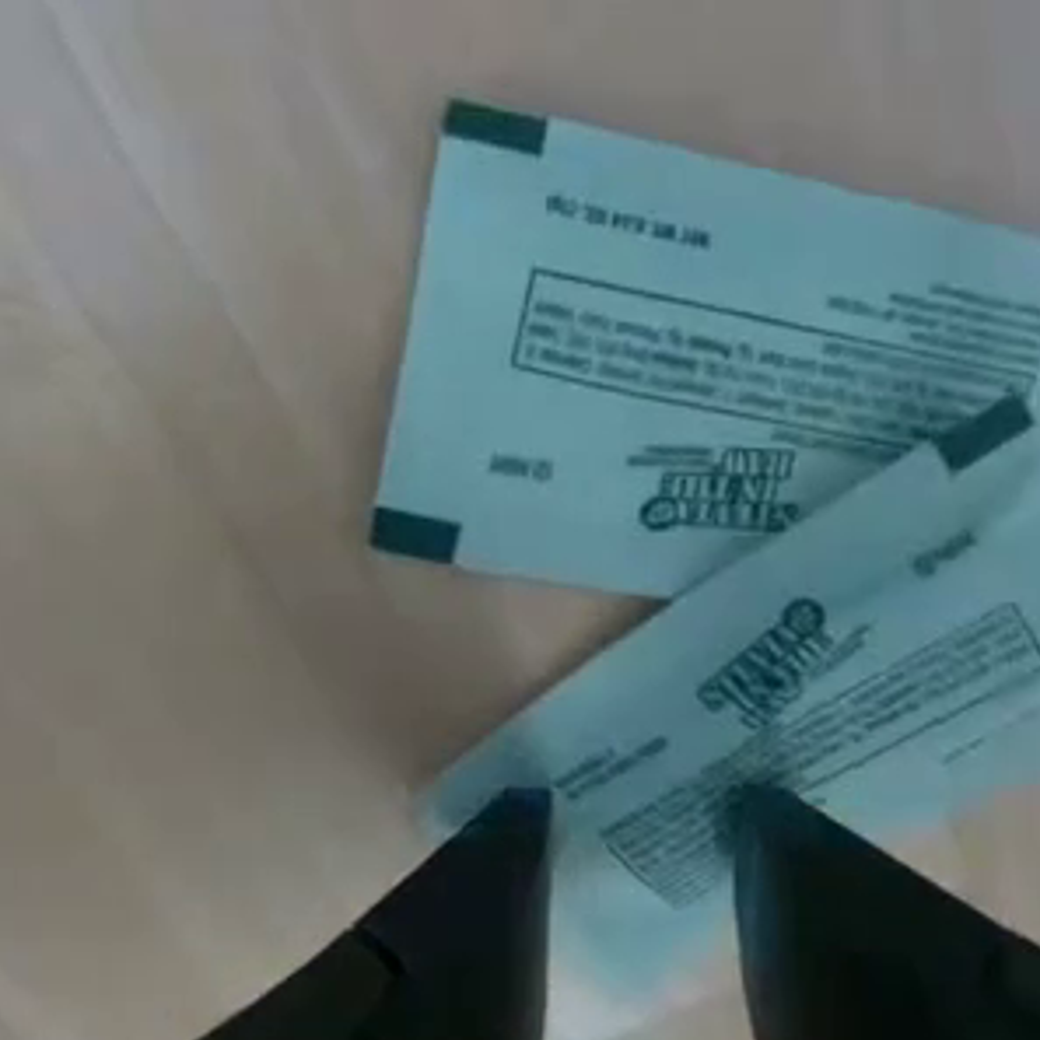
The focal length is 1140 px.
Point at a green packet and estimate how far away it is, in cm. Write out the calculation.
Position in the image: (705, 330)
Opposite edges: (748, 551), (813, 182)
Size in pixels = sqrt((813 - 748)^2 + (551 - 182)^2) = 375 px
Real size: about 2.8 cm
Distance = focal length * real size / size in pixels = 1140 * 2.8 / 375 = 8.5 cm
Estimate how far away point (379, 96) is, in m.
0.074
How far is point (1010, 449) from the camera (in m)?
0.089
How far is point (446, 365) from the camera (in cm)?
8.2
